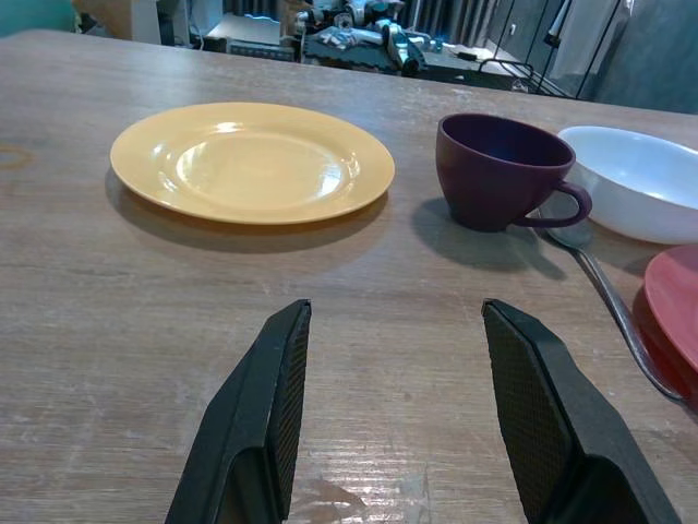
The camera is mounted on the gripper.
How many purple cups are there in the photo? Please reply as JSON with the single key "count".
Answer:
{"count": 1}
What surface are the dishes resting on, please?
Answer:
A wooden tabletop
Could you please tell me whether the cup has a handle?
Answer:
Yes, the cup has a handle.
For this image, determine the depth of the spoon at pixel column 612, row 305. (Unit: inches) Number only.
Answer:
10.7
Give an estimate of the distance between the point at column 328, row 246 and the spoon at pixel column 612, row 305. (Unit: inches) Number only.
Answer:
7.1
